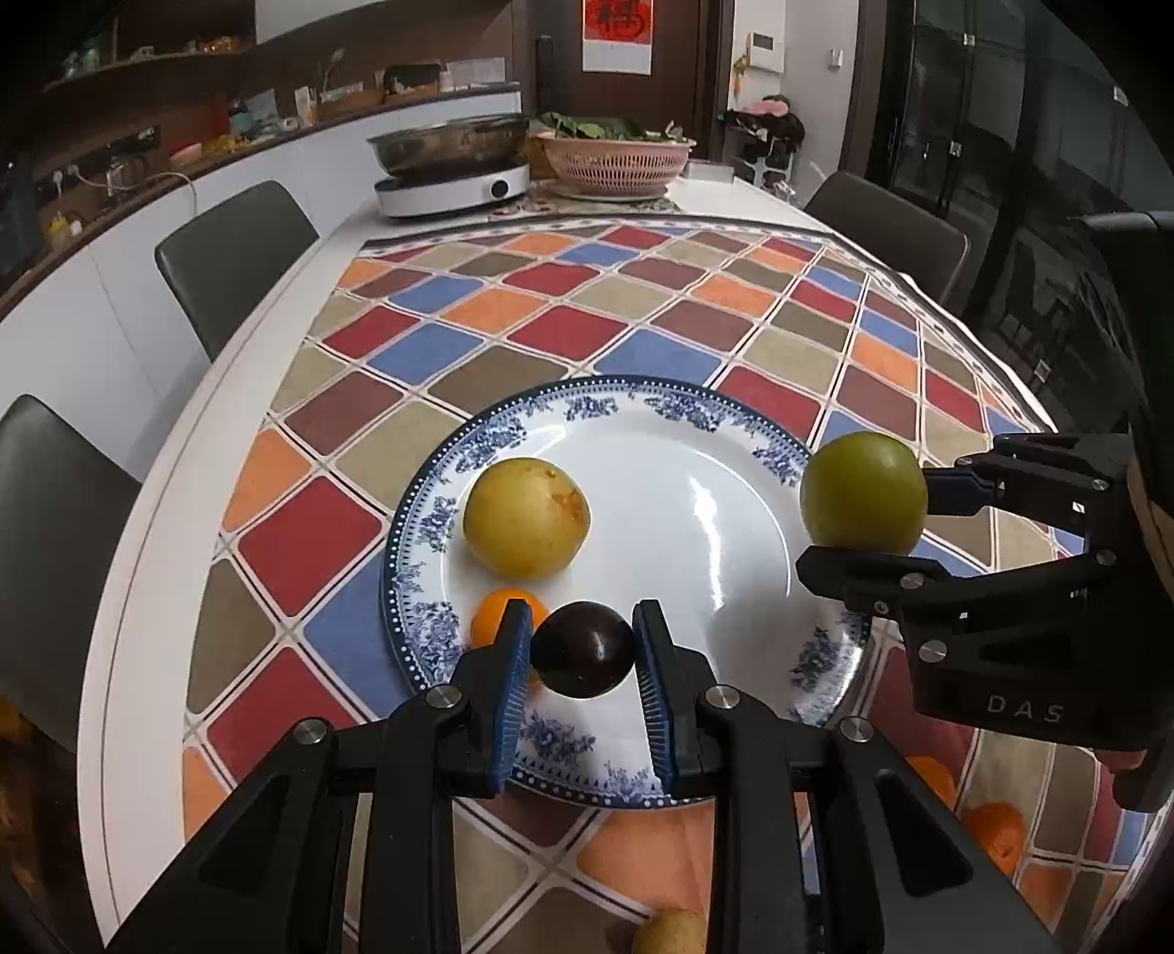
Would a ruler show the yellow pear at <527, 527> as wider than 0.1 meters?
No
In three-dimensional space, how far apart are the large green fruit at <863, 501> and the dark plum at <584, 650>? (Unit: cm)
roughly 9.4 centimeters
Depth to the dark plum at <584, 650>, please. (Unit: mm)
Depth: 101 millimeters.
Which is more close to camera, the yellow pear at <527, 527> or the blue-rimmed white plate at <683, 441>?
The yellow pear is nearer the lens.
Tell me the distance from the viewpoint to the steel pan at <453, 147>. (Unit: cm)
About 45.7 centimeters from the camera.
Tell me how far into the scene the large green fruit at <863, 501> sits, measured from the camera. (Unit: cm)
Around 11.9 centimeters.
